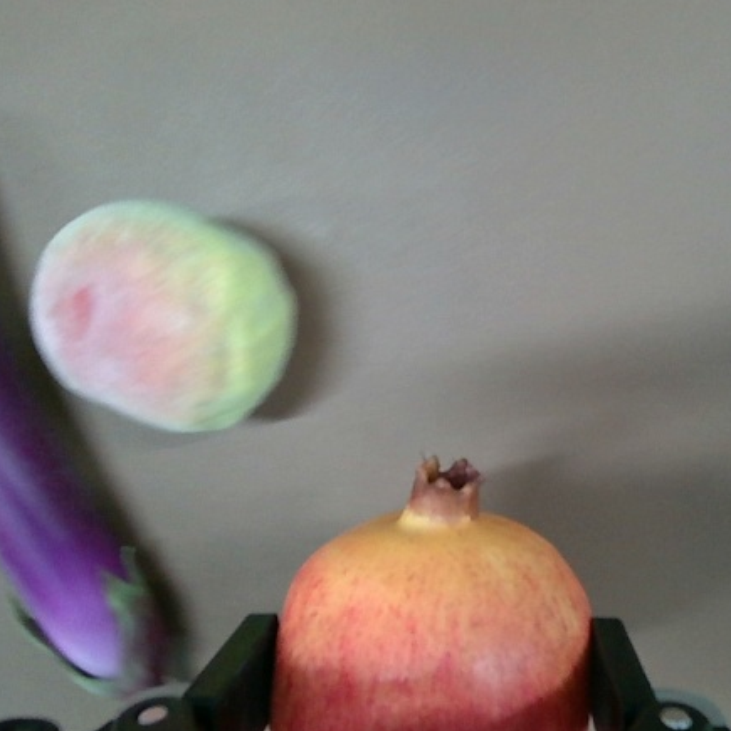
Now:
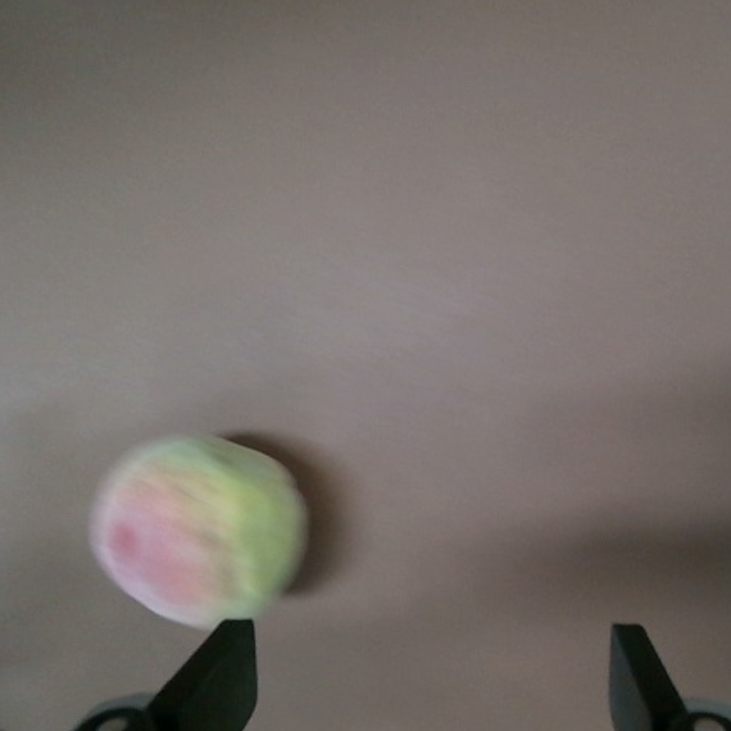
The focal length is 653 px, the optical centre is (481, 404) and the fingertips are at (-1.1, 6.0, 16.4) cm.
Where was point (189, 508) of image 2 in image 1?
[170, 269]
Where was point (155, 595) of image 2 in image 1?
[114, 374]
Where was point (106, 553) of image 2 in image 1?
[47, 326]
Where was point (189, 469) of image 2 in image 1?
[166, 224]
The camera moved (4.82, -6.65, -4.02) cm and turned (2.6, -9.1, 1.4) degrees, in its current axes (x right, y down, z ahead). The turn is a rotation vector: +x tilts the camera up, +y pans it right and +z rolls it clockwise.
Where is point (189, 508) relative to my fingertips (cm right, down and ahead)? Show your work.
In image 1: (170, 269)
Lens distortion: small
With the camera's turn undone = (170, 269) rotated by (-2.6, 9.1, -1.4) degrees = (288, 313)
Parallax in y = 313 - 508 = -195 px
Pixels from centre = 313 - 404 = -91 px
Depth = (focal length · move down - pixels from centre · move ahead) / parallax = (653 · (-6.65) - (-91) · (-4.02)) / (-195) = (-4342.45 - 365.82) / (-195) = -4708.27 / (-195) = 24.1 cm
Right of the camera = (x - centre x) · depth / focal length = (189 - 481) · 24.1 / 653 = -10.8 cm
Down from the camera = (y - centre y) · depth / focal length = (508 - 404) · 24.1 / 653 = 3.8 cm
From the fingertips = (right, down, depth) - fingertips = (-10.8, 3.8, 24.1) - (-1.1, 6.0, 16.4) = (-9.7, -2.2, 7.7) cm
Between the fingers? no
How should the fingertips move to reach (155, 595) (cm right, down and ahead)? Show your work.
In image 1: (114, 374)
Lens distortion: small
With the camera's turn undone = (114, 374) rotated by (-2.6, 9.1, -1.4) degrees = (240, 412)
Parallax in y = 412 - 595 = -183 px
Pixels from centre = 412 - 404 = 8 px
Depth = (focal length · move down - pixels from centre · move ahead) / parallax = (653 · (-6.65) - 8 · (-4.02)) / (-183) = (-4342.45 - (-32.16)) / (-183) = -4310.29 / (-183) = 23.6 cm
Right of the camera ≈ -11.9 cm
Down from the camera ≈ 7.0 cm
From the fingertips = (right, down, depth) - fingertips = (-11.9, 7.0, 23.6) - (-1.1, 6.0, 16.4) = (-10.8, 1.0, 7.2) cm
Between the fingers? no
